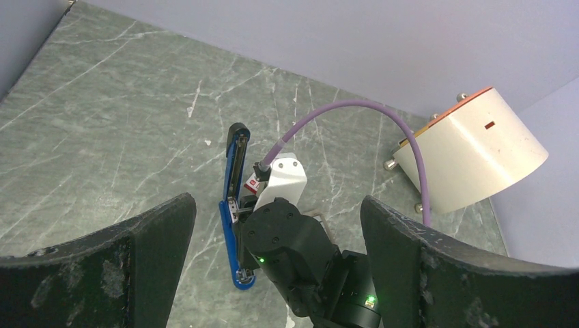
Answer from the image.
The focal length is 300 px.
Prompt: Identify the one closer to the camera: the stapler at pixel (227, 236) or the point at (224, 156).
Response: The stapler at pixel (227, 236)

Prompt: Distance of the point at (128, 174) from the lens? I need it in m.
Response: 0.49 m

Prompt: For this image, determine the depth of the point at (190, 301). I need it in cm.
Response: 44 cm

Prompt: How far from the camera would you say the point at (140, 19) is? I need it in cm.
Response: 65 cm

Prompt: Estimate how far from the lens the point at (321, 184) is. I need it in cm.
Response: 63 cm

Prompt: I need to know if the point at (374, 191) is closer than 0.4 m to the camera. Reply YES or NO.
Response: NO

